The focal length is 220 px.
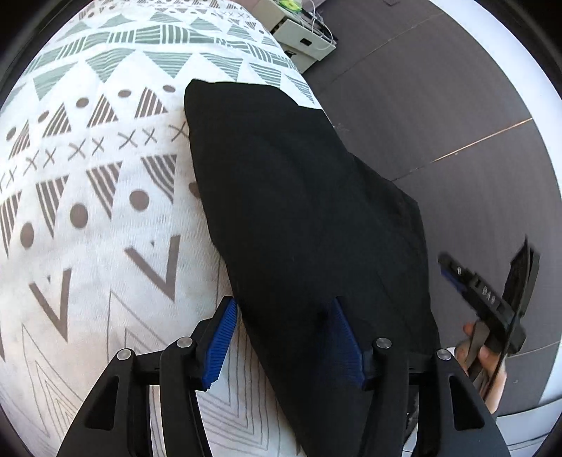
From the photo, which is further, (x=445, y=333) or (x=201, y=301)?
(x=445, y=333)

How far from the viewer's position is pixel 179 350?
68mm

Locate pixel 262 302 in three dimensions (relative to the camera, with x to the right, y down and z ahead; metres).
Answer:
(-0.010, 0.031, 0.113)

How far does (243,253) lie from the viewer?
4.57 inches

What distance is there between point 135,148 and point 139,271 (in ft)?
0.262

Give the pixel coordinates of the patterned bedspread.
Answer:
(91, 210)

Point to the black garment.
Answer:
[302,210]

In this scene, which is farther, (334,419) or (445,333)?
(445,333)

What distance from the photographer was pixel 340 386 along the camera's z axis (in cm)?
10.5

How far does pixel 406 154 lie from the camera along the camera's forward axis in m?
0.828

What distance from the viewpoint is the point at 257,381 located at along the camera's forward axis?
118 millimetres

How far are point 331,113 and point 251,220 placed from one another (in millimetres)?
1209

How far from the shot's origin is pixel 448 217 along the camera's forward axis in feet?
2.460

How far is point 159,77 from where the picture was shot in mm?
127

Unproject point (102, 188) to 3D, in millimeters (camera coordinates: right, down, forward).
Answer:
(-104, -32, 91)

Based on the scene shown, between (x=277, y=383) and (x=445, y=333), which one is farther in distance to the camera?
(x=445, y=333)

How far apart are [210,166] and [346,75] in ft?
4.069

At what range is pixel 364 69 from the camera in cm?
81.5

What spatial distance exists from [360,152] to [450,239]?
617mm
